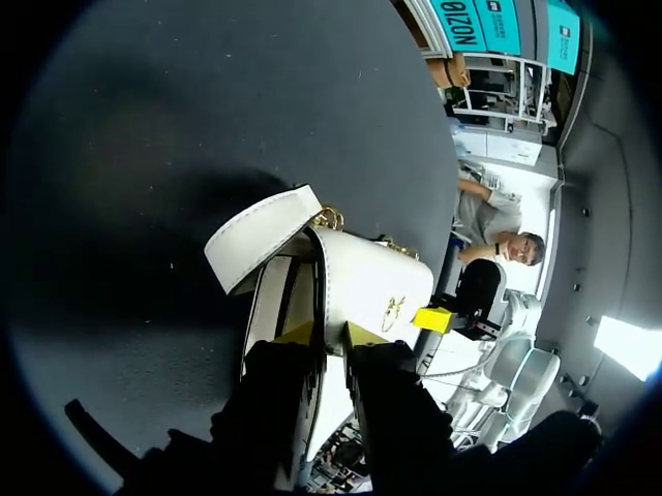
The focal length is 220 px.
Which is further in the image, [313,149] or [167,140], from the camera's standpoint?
[313,149]

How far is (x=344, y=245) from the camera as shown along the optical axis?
0.362 feet

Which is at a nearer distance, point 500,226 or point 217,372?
point 217,372

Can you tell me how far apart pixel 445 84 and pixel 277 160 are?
1005 millimetres

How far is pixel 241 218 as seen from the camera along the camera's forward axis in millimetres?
70

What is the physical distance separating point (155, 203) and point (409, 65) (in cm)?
32.0

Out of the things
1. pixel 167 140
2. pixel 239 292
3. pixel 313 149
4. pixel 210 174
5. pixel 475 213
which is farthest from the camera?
pixel 475 213

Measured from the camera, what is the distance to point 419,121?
25.7cm

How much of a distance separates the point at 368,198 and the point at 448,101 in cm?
402.7

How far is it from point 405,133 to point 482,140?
4.357 m

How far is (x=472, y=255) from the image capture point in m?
1.052

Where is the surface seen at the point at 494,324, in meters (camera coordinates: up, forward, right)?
(-0.099, 0.205, 0.206)

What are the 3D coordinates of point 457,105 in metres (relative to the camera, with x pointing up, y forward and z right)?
(2.372, 2.672, 2.148)

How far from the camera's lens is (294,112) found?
0.109m

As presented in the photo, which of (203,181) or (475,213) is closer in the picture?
(203,181)

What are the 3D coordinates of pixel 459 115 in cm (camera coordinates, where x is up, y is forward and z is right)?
(226.5, 279.7, 223.3)

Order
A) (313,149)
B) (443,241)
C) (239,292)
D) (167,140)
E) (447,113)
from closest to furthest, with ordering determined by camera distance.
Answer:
1. (167,140)
2. (239,292)
3. (313,149)
4. (443,241)
5. (447,113)

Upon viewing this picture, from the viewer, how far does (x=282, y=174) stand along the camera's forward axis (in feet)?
0.382

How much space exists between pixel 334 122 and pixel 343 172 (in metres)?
0.038

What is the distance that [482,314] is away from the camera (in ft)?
0.765

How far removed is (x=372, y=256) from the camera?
128 millimetres

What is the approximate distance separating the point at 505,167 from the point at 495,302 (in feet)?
16.459

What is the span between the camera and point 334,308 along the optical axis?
0.335ft
